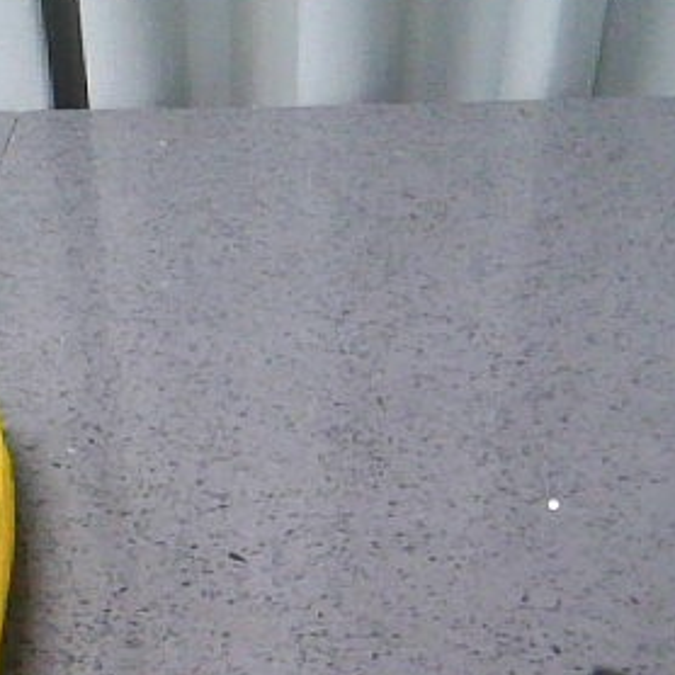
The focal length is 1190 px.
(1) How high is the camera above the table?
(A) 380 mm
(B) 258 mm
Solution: B
